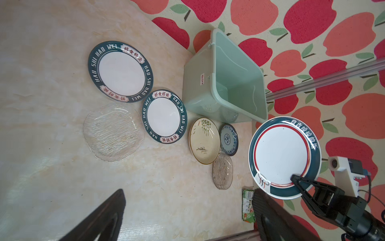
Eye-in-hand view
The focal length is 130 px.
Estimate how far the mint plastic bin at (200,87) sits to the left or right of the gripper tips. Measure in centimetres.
For the mint plastic bin at (200,87): 4.2 cm to the right.
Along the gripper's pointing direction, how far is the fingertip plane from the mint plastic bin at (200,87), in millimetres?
About 389 mm.
